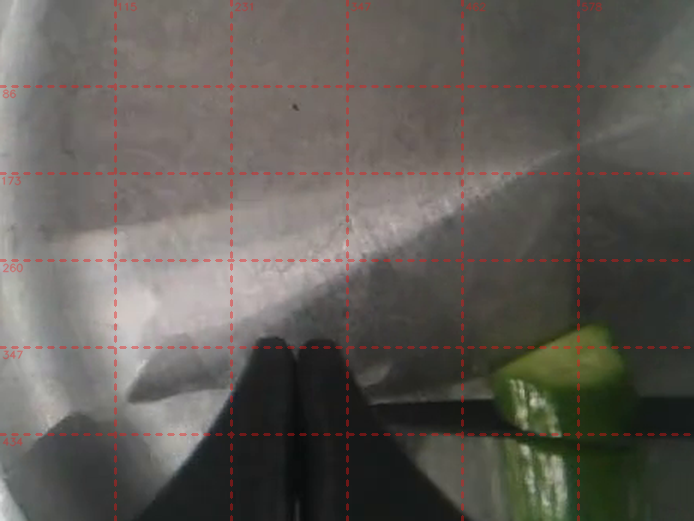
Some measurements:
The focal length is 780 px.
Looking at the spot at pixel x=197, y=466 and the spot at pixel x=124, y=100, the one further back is the spot at pixel x=124, y=100.
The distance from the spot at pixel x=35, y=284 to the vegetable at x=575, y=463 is 4.2 inches.
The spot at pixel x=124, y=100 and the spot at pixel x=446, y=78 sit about 2.6 inches from each other.
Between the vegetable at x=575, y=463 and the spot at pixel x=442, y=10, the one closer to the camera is the vegetable at x=575, y=463.
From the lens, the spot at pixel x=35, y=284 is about 6.1 inches away.
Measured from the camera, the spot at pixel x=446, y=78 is 6.3 inches away.
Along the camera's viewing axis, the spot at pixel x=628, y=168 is 6.4 inches out.
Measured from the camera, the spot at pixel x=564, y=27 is 6.4 inches away.
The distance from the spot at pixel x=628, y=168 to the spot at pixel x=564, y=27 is 1.2 inches.
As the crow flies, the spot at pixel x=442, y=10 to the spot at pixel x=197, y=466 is 4.5 inches.
